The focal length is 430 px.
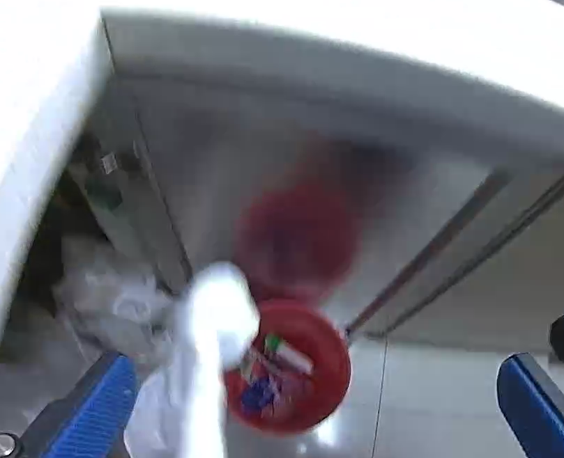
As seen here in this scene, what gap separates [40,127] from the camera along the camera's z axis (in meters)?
0.197

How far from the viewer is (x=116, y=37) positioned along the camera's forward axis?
9.13 inches

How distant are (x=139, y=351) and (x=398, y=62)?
0.683 meters

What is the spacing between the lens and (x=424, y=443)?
83.5 cm

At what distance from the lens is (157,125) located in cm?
31.8

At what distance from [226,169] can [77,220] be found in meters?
0.328

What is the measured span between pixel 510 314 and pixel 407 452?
40.7cm

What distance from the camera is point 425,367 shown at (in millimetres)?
913

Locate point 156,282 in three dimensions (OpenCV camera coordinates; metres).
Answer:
(-0.218, 0.093, 0.717)

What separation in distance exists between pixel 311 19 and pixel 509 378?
21.3cm

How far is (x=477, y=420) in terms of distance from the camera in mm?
863

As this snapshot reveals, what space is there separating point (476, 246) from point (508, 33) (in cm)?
25.2

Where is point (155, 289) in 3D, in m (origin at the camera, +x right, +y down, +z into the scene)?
(-0.221, 0.105, 0.715)

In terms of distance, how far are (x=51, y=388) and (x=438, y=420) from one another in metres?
0.803

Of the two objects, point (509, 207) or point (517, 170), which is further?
point (509, 207)

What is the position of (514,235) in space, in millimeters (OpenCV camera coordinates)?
(240, 7, 395)

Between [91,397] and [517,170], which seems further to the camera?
[517,170]

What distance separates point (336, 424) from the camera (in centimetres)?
84.4

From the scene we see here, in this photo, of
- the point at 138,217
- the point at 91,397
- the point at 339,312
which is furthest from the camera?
the point at 339,312

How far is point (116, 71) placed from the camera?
0.851 feet

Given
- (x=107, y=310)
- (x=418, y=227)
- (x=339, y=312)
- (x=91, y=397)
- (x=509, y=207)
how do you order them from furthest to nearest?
(x=339, y=312) > (x=107, y=310) > (x=418, y=227) > (x=509, y=207) > (x=91, y=397)

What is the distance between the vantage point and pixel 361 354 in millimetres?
916

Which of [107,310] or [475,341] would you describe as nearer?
[107,310]
